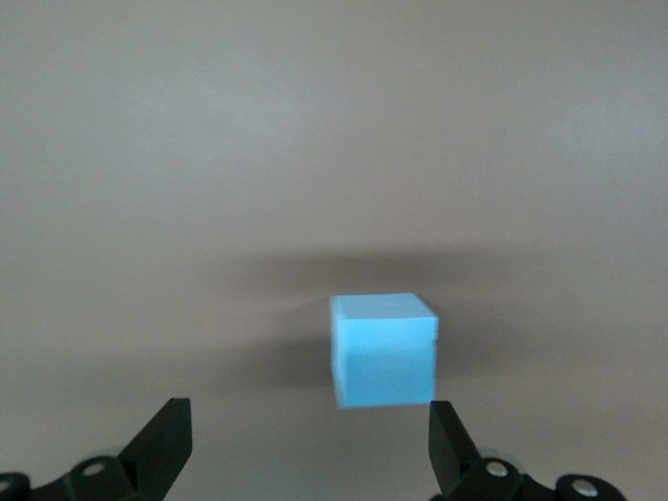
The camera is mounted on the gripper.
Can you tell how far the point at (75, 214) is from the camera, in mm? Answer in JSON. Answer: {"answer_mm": 286}
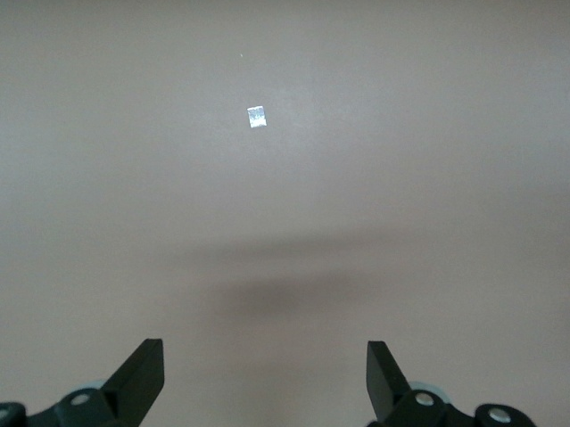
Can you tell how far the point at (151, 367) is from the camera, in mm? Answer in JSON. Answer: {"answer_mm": 138}
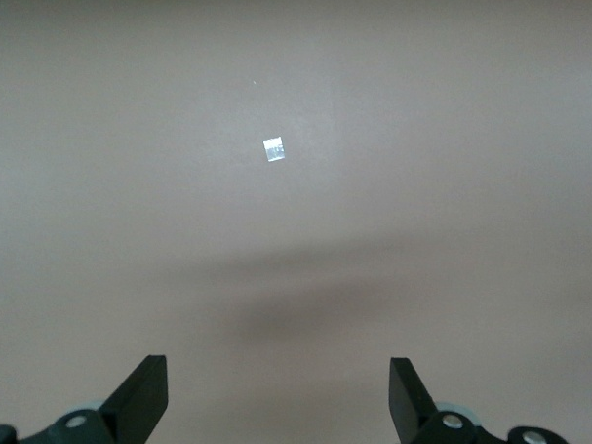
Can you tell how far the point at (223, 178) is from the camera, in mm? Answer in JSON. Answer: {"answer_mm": 539}
